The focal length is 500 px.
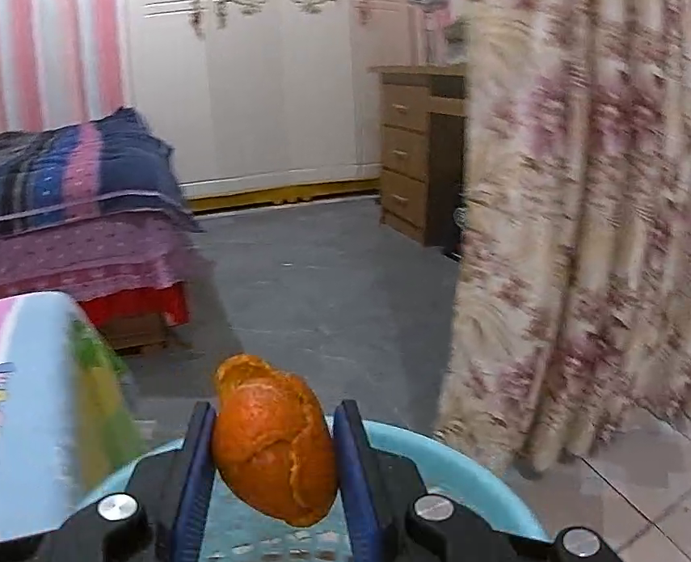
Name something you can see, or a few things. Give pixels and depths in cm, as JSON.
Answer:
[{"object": "basket", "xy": [494, 486], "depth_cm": 25.1}]

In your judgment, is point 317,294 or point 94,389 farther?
point 317,294

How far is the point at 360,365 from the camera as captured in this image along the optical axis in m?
1.278

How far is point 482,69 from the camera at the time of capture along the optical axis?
0.587 m

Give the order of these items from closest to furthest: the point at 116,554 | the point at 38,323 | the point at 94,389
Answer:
the point at 116,554
the point at 38,323
the point at 94,389

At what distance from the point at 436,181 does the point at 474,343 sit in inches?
53.05

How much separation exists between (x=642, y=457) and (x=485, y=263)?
64.4 centimetres

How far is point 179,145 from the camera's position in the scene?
2338 millimetres

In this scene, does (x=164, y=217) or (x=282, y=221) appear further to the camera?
(x=282, y=221)

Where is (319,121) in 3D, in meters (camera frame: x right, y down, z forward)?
(-0.125, -0.860, 2.605)

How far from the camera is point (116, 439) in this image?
0.503 m

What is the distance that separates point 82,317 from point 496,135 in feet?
1.826

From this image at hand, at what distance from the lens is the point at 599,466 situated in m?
0.879

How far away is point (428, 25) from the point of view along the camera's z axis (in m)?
2.281

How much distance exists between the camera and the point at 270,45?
2.344 m

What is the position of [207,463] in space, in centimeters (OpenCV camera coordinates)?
(-2.8, 3.8, 9.5)

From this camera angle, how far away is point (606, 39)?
54.9 cm

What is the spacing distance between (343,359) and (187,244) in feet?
1.631
